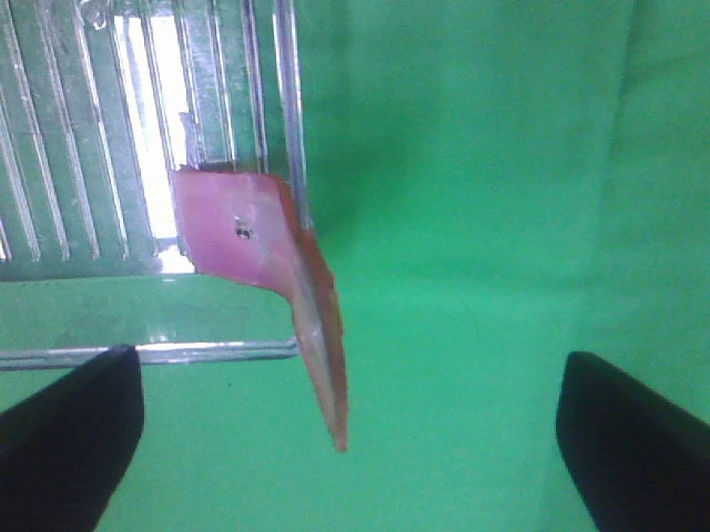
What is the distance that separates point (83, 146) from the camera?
195mm

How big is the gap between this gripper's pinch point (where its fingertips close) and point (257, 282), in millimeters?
90

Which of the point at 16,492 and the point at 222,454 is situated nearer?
the point at 16,492

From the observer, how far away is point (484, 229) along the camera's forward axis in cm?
21.3

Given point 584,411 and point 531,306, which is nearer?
point 584,411

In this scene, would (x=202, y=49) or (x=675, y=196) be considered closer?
(x=202, y=49)

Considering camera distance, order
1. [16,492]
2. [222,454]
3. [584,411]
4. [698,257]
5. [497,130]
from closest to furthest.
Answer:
[16,492]
[584,411]
[497,130]
[698,257]
[222,454]

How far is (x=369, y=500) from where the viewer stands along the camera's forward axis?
26.1 cm

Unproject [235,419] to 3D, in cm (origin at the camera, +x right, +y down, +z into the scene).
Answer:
(-5.1, 7.4, 24.0)

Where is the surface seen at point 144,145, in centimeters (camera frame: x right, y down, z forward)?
(-7.4, -3.5, 19.6)

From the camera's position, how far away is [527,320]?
228mm

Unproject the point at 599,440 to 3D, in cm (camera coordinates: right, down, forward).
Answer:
(4.6, 3.7, 10.5)

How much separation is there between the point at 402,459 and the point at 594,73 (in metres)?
0.178

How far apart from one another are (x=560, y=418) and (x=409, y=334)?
0.108 m

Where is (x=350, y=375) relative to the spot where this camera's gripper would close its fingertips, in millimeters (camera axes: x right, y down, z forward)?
(-2, 23, 114)

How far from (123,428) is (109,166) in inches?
4.60

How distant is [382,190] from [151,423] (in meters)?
0.141

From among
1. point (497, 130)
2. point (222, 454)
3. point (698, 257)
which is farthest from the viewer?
point (222, 454)

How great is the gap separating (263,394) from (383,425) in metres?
0.054

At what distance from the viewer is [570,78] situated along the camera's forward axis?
194 millimetres

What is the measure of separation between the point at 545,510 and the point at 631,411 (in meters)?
0.202

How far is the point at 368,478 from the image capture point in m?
0.256

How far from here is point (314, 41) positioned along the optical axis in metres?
0.185

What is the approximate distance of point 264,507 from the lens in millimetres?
259

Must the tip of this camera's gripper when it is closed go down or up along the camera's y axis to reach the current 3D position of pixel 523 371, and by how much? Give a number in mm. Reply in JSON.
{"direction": "down", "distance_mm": 22}

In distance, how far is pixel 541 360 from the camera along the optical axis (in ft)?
0.774

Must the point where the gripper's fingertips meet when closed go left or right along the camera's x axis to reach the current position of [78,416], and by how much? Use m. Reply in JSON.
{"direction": "left", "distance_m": 0.046}
